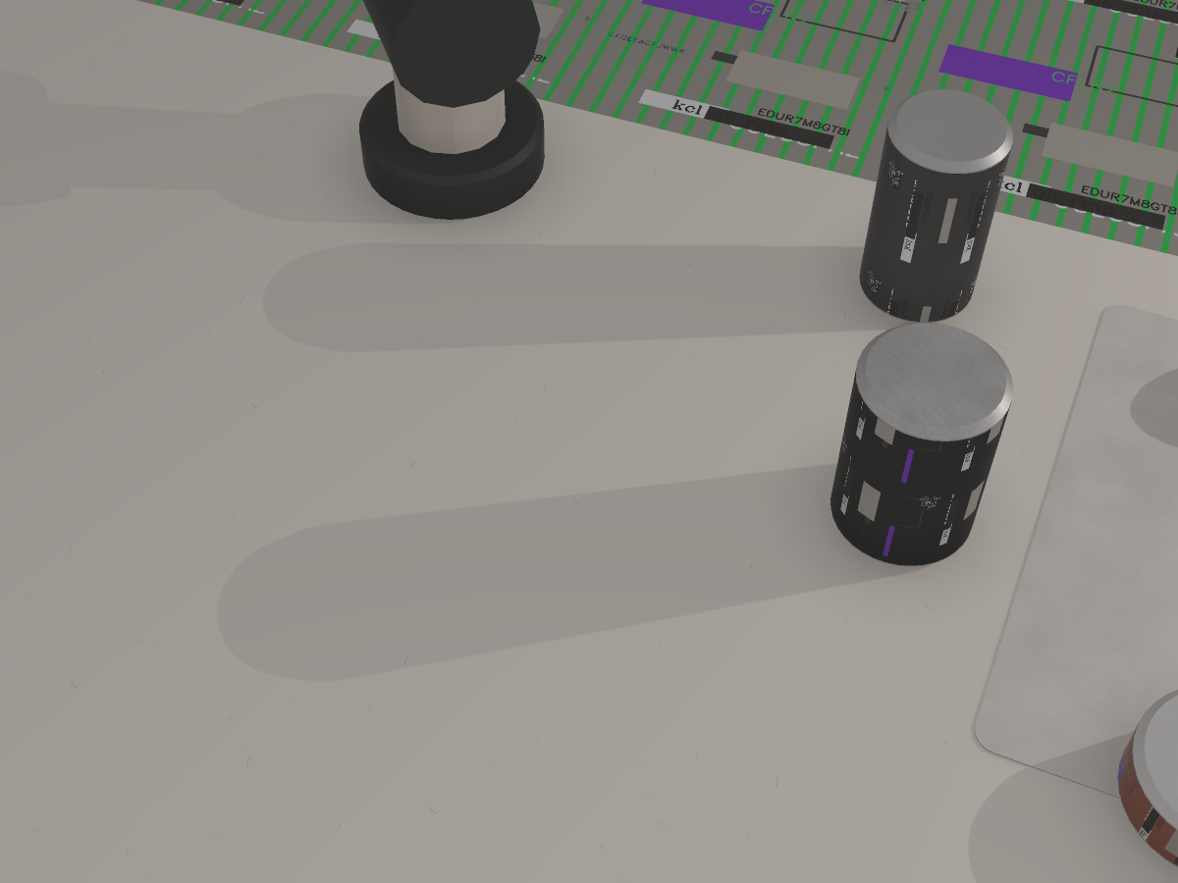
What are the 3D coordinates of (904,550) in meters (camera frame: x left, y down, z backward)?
(-0.158, 0.055, -0.839)

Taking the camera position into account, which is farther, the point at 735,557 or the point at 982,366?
the point at 735,557

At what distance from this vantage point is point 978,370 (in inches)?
31.16

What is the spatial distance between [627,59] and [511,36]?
4.064ft

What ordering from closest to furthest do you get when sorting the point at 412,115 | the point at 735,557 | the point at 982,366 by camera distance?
the point at 982,366 < the point at 735,557 < the point at 412,115

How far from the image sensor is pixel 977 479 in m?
0.81

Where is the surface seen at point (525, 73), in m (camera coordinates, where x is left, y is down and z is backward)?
(0.080, -0.466, -2.117)

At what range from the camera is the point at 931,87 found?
2104mm

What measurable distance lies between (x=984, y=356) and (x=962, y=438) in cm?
5.0

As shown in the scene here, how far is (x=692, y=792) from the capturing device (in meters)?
0.77

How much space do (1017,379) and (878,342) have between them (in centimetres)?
16.7

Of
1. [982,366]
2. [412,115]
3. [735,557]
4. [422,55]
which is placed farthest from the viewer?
[412,115]

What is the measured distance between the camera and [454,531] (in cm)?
86.6

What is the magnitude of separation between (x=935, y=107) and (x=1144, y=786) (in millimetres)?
370

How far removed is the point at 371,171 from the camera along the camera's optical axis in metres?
1.01

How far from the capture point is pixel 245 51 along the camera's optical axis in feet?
3.65

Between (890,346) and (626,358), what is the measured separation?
0.19m

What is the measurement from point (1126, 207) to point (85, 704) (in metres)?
1.51

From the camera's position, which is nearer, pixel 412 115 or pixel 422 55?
pixel 422 55

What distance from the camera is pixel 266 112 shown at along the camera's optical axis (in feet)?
3.52

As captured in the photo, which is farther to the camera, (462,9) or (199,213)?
(199,213)

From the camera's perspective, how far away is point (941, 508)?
812 mm

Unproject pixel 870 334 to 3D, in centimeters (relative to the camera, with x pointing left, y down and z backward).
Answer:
(-16.1, -6.1, -95.5)
